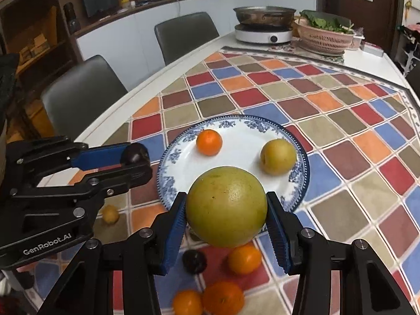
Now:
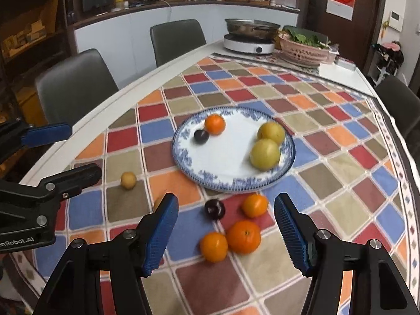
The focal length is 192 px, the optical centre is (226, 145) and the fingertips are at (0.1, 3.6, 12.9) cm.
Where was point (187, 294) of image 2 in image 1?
out of view
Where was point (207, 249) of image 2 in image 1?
[178, 307]
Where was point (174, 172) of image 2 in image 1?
[158, 205]
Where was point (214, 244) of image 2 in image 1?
[185, 304]
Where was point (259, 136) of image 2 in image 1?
[262, 160]
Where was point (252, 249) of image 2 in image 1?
[232, 313]
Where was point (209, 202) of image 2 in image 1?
[187, 253]
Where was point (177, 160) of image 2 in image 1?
[160, 192]
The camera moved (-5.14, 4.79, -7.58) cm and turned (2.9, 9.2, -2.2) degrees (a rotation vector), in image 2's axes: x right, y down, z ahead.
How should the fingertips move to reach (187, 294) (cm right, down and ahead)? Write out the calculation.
In image 1: out of view, so can't triangulate
Depth by eye ≈ 16.5 cm
Right of the camera ≈ -4.4 cm
Down from the camera ≈ 16.9 cm
Offset = (right, down, depth) - fingertips = (-4.4, 16.9, 16.5) - (0.1, 3.6, 12.9) = (-4.5, 13.3, 3.6) cm
Between the fingers? no
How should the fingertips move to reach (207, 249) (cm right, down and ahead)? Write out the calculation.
In image 1: (178, 307)
Lens distortion: too large to triangulate
Depth by eye ≈ 18.7 cm
Right of the camera ≈ -2.1 cm
Down from the camera ≈ 11.4 cm
Offset = (right, down, depth) - fingertips = (-2.1, 11.4, 18.7) - (0.1, 3.6, 12.9) = (-2.2, 7.8, 5.8) cm
Between the fingers? no
